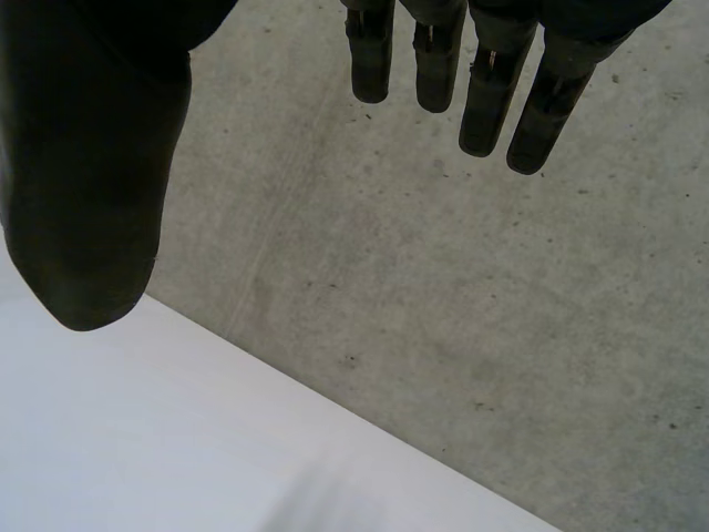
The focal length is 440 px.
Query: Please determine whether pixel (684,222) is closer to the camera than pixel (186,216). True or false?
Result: true
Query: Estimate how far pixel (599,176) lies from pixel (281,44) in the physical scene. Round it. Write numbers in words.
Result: fifty-one centimetres
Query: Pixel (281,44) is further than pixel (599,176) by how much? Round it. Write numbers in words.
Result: nine centimetres
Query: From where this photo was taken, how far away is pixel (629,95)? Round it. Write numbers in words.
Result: fifty-eight centimetres
